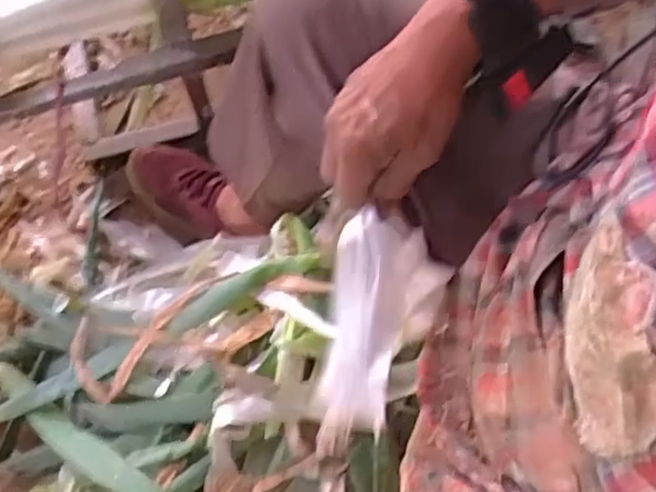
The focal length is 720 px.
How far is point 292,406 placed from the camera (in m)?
0.594

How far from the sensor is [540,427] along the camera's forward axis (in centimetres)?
37.2

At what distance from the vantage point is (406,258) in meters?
0.506

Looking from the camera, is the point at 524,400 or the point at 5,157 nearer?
the point at 524,400

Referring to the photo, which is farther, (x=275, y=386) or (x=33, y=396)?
(x=33, y=396)

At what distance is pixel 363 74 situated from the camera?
44.0 cm

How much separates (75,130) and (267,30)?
0.461 m

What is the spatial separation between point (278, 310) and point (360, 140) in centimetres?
23.8

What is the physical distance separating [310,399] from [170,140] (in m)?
0.400

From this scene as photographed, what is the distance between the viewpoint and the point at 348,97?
1.463 ft

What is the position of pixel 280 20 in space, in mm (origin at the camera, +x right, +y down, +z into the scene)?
(-33, -154, 489)

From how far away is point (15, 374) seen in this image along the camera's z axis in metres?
0.758

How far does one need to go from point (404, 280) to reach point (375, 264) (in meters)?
0.023

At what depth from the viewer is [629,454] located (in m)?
0.285

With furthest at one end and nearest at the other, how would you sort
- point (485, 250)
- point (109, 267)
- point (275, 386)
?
point (109, 267)
point (275, 386)
point (485, 250)

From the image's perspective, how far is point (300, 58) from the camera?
0.507 m

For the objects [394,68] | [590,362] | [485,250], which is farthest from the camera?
[485,250]

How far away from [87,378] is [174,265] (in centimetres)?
15.4

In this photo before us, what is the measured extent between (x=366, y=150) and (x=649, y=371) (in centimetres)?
21.6

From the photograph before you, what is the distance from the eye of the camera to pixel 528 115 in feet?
1.506

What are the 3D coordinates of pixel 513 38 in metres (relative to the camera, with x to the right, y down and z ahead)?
(0.107, -0.120, 0.413)

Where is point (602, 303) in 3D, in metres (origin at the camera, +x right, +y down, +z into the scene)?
(0.108, 0.023, 0.283)

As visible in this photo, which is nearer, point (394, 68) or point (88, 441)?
point (394, 68)
